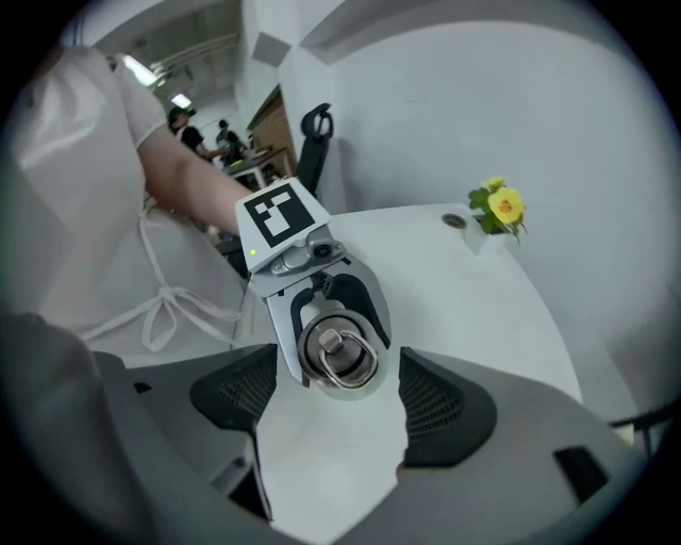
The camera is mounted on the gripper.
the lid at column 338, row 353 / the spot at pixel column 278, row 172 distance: 3534 mm
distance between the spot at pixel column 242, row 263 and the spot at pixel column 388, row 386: 717 mm
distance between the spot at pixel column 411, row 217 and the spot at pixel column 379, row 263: 189 mm
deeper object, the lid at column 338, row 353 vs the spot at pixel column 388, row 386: the spot at pixel column 388, row 386
